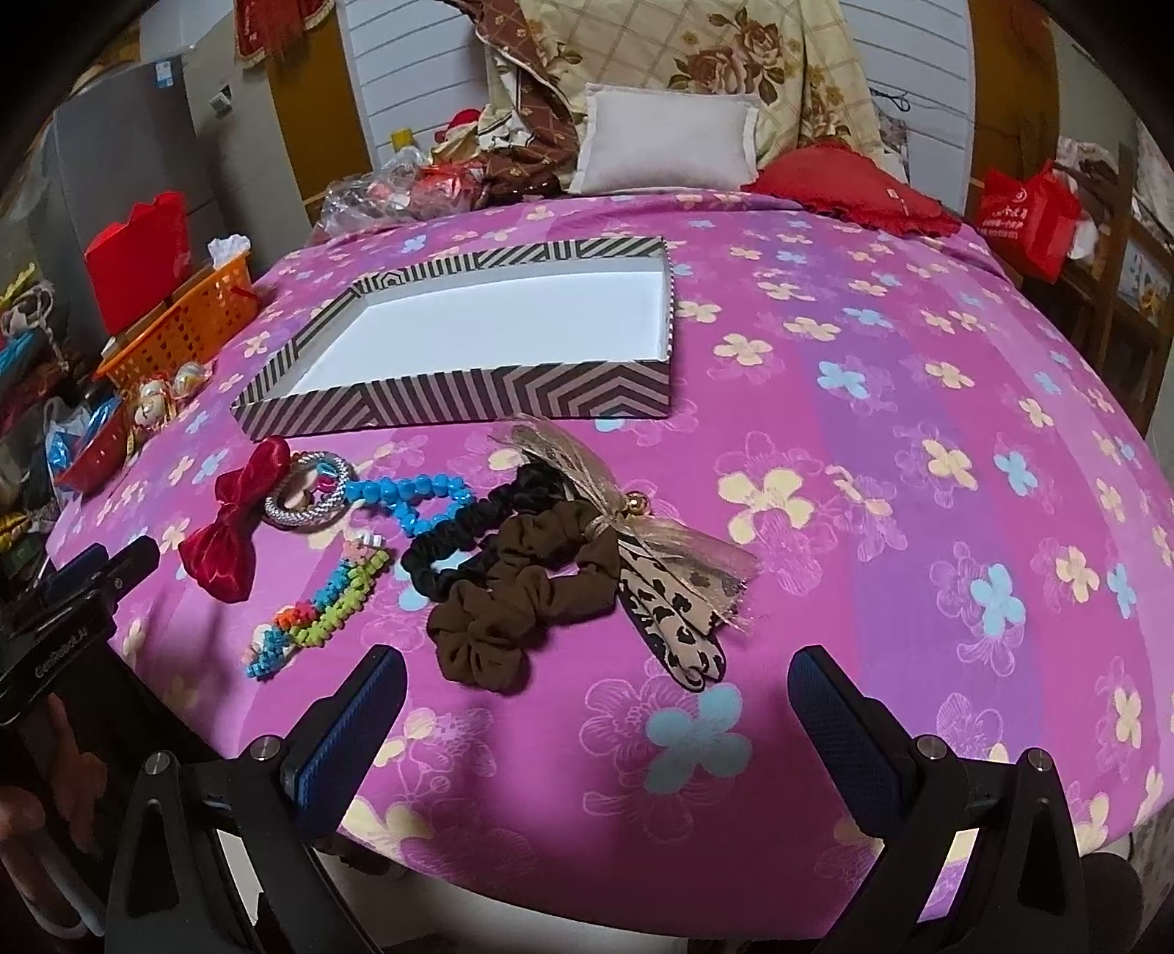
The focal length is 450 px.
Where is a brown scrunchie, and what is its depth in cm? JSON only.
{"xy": [478, 630], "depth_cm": 15.4}
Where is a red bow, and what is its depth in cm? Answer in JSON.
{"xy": [218, 555], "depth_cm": 19.7}
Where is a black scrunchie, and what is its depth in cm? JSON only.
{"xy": [536, 488], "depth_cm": 19.7}
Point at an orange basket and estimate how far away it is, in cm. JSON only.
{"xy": [234, 306], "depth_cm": 49.6}
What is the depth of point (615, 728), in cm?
14.3
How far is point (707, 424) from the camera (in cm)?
23.3
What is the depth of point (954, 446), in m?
0.20
